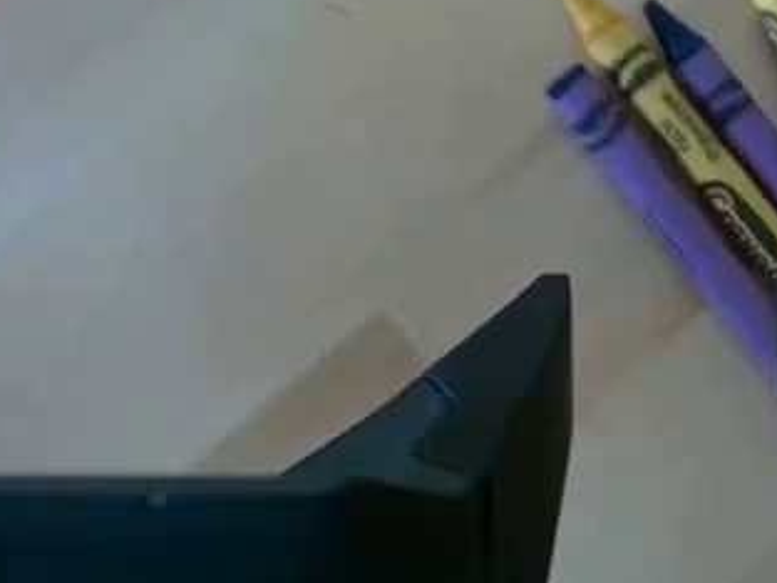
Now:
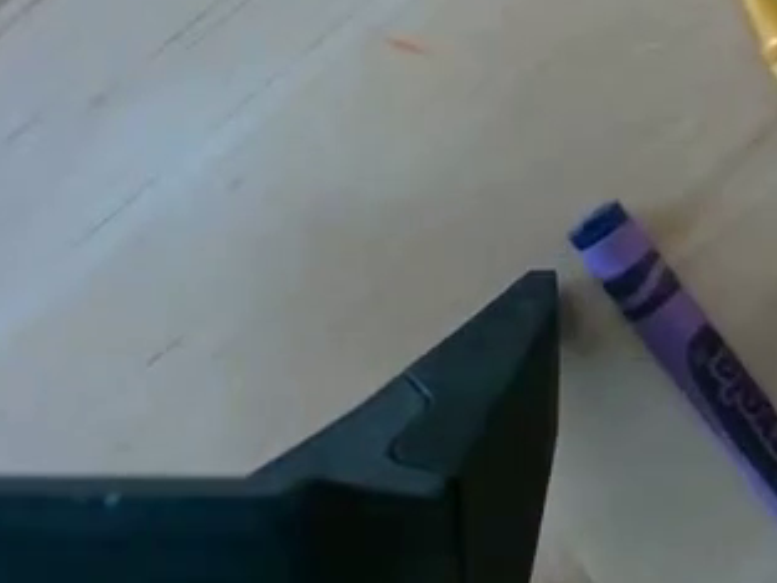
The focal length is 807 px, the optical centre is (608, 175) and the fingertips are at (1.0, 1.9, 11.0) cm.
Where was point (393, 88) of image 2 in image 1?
[325, 42]
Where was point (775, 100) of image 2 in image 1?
[600, 62]
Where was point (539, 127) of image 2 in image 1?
[430, 78]
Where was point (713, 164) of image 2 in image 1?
[548, 117]
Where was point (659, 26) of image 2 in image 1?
[517, 2]
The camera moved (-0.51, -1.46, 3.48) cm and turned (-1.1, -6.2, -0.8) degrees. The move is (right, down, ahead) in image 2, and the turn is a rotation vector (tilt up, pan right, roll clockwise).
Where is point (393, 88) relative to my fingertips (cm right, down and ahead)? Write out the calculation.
In image 1: (325, 42)
Lens distortion: small
Without the rotation = (325, 42) rotated by (1.1, 6.2, 0.8) degrees = (421, 27)
Parallax in y = 27 - 88 = -61 px
Pixels from centre = 27 - 175 = -148 px
Depth = (focal length * move down - pixels from centre * move ahead) / parallax = (807 * (-1.46) - (-148) * 3.48) / (-61) = (-1178.22 - (-515.04)) / (-61) = -663.18 / (-61) = 10.9 cm
Right of the camera = (x - centre x) * depth / focal length = (393 - 608) * 10.9 / 807 = -2.9 cm
Down from the camera = (y - centre y) * depth / focal length = (88 - 175) * 10.9 / 807 = -1.2 cm
Offset = (right, down, depth) - fingertips = (-2.9, -1.2, 10.9) - (1.0, 1.9, 11.0) = (-3.9, -3.1, -0.1) cm
Is that point where the fingertips would close? no
